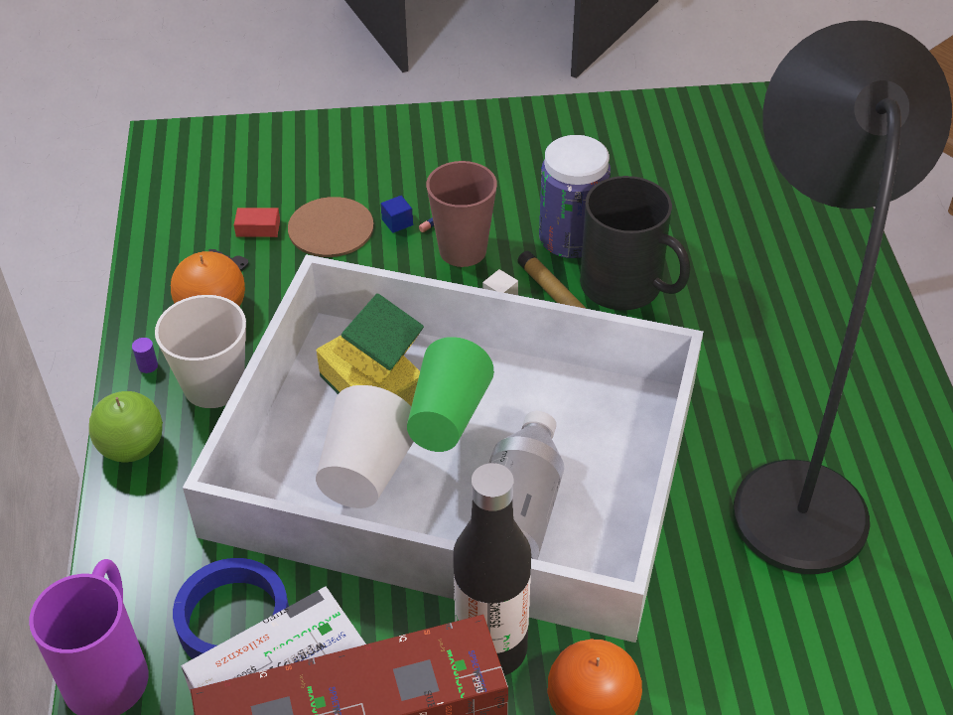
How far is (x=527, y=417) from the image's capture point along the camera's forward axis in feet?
4.013

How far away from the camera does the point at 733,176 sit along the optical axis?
4.994ft

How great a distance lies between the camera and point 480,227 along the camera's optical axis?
1.383 m

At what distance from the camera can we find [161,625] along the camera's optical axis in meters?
1.132

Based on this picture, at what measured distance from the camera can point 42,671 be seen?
1.823 m

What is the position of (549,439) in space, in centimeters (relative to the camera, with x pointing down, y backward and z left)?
(7.4, -119.6, -6.6)

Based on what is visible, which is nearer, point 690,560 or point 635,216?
point 690,560

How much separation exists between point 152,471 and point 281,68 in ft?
5.786

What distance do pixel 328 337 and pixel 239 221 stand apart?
0.191 m

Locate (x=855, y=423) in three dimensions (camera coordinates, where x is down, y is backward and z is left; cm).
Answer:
(6.3, -127.6, -36.4)

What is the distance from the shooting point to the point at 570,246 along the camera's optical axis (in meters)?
1.412

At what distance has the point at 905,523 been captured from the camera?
1197 mm

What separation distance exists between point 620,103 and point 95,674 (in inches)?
36.82

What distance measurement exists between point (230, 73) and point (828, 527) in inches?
78.93

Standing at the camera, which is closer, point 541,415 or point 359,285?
point 541,415

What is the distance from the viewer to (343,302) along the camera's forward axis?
4.436ft

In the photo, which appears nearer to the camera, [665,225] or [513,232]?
[665,225]

